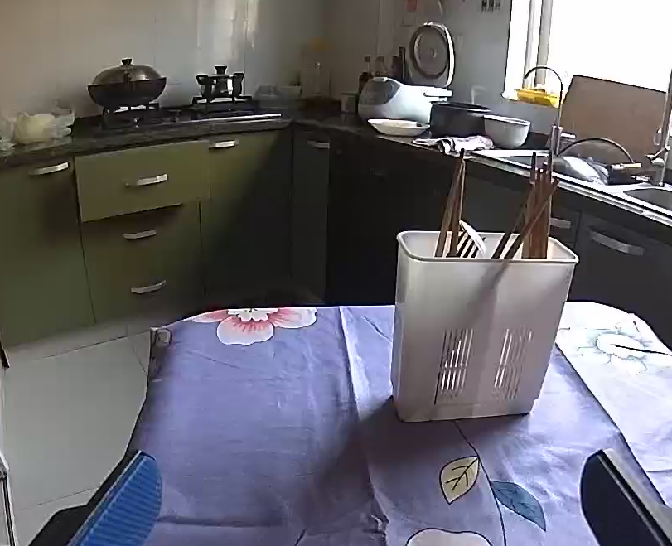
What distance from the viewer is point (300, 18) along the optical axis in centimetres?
241.9

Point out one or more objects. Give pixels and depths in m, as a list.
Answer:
- utensil holder [483, 336]: 0.405 m
- table [292, 436]: 0.420 m

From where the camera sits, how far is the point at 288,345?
1.831 feet

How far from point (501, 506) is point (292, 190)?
185.7cm

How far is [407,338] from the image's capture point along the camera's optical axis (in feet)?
1.328

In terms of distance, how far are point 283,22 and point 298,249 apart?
1.208 meters

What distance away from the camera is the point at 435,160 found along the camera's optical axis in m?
1.375

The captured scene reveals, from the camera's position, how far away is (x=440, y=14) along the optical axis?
194.6 centimetres

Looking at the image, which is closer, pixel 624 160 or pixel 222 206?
pixel 624 160

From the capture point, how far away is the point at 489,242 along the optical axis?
1.417ft

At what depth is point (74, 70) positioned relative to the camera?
6.299 ft

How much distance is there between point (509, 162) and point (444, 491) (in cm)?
105.5

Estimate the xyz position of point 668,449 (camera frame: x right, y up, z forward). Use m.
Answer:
(0.314, -0.163, 0.387)

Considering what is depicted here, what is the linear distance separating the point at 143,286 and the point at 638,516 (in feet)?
6.581

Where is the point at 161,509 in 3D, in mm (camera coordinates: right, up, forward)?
(-133, -172, 336)

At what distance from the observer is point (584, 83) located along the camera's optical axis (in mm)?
1500

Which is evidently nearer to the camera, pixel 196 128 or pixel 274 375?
pixel 274 375

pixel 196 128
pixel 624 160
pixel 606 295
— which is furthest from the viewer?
pixel 196 128
